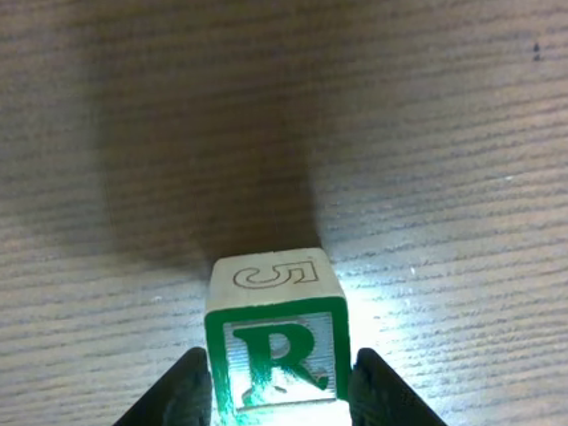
Prompt: Distance and direction, both horizontal and vertical, from the gripper's aim to the green-faced cube?
Response: Right by 0.1 cm / up by 1.0 cm.

